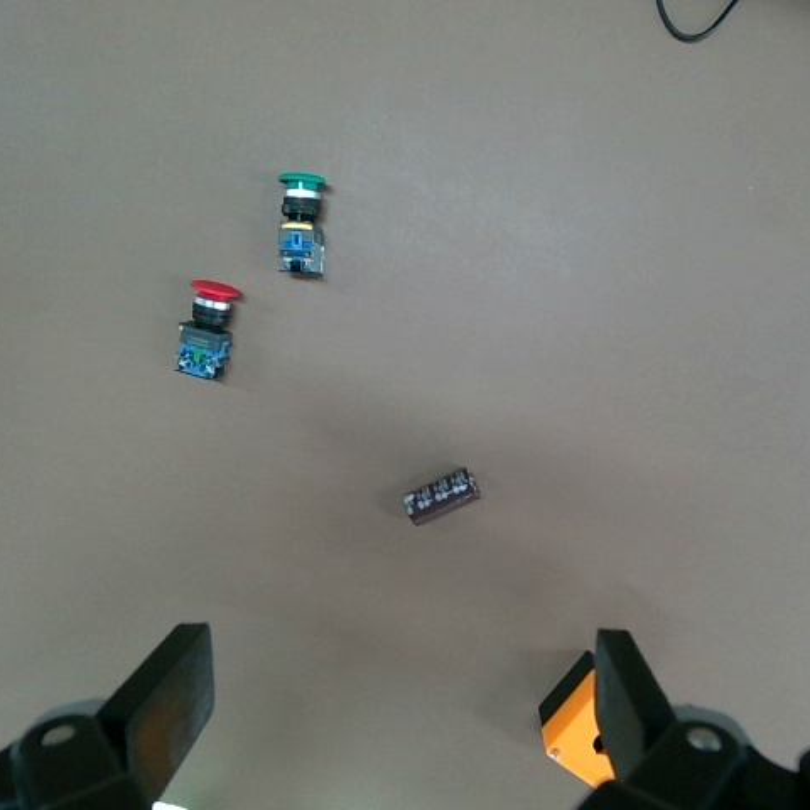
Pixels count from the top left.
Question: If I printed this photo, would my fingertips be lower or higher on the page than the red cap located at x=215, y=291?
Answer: lower

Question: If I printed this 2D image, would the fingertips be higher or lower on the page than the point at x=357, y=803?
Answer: higher

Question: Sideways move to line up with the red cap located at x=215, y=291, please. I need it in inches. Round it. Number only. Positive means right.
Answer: -7

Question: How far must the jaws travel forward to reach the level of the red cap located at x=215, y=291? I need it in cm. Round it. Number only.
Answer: 38

